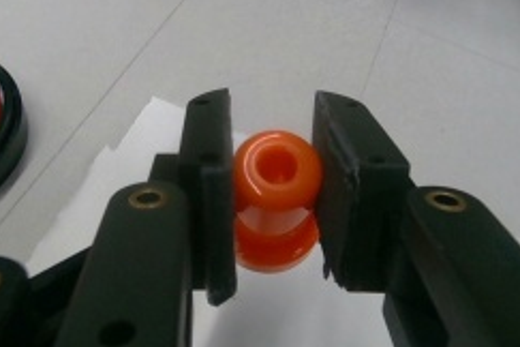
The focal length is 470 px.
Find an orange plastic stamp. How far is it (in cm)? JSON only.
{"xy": [274, 161], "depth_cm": 9.9}
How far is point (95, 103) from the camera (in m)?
0.17
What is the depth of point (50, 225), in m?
0.15
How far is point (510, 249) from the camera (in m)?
0.06
